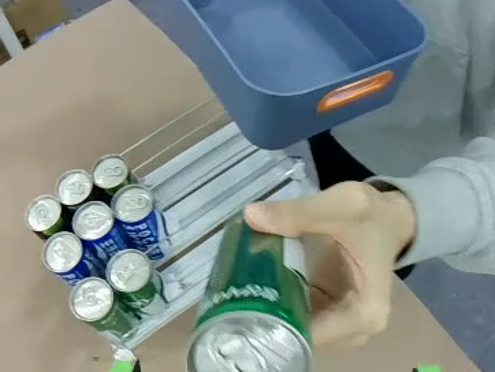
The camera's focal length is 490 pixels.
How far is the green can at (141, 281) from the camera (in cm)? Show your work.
True size ≈ 5.0 cm
Edges: (120, 295), (157, 271)
Apparent size = sqrt((157 - 120)^2 + (295 - 271)^2) = 44 px
Depth = focal length * true size / apparent size = 490 * 5.0 / 44 = 55.7 cm
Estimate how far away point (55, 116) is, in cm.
80.4
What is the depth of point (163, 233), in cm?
64.6
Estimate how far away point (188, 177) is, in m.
0.75
